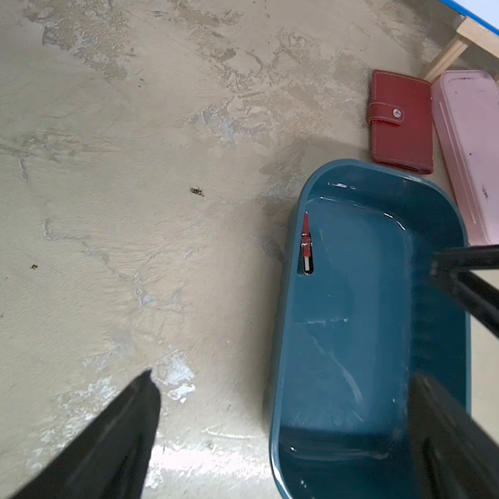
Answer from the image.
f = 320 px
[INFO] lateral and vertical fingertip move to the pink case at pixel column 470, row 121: 21 centimetres to the right and 0 centimetres up
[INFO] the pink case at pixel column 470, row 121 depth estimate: 37 centimetres
